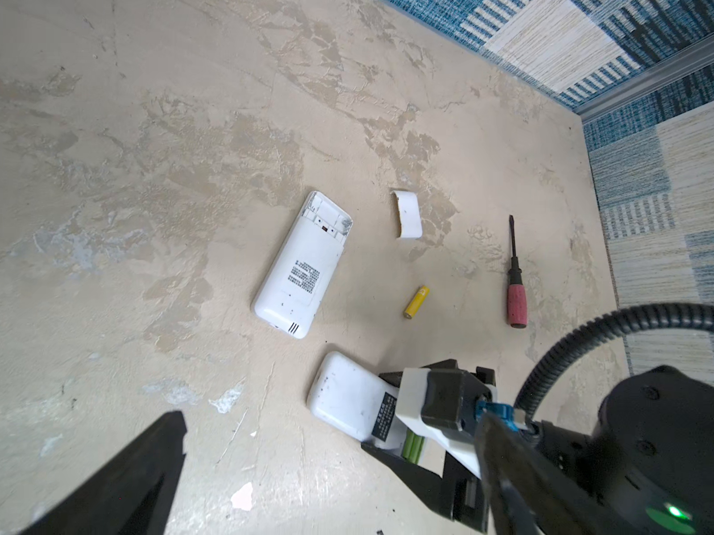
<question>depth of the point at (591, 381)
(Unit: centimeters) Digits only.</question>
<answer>54.7</answer>
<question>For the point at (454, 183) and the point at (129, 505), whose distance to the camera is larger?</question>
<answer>point at (454, 183)</answer>
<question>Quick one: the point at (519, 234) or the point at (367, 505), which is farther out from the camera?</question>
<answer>point at (519, 234)</answer>
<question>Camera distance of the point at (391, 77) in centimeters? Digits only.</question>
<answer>39.5</answer>
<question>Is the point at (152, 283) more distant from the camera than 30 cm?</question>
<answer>no</answer>
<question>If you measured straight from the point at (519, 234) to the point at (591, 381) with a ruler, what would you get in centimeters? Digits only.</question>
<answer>26.8</answer>
